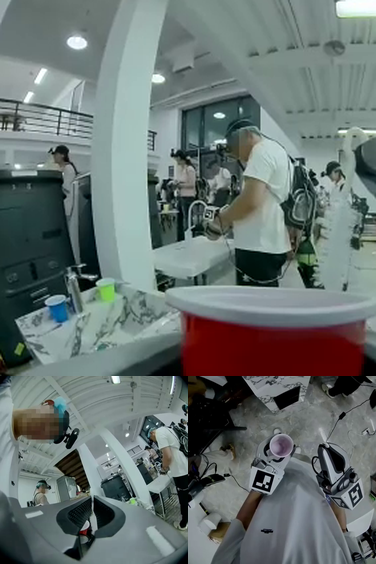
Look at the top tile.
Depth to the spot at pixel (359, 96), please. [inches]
93.8 inches
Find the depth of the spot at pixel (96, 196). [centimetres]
111.3 centimetres
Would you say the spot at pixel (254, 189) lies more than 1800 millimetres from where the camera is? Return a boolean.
false
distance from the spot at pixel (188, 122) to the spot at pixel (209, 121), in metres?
0.848 metres
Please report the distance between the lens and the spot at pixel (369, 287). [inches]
61.4 inches
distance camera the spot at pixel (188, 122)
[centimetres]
680.0 centimetres
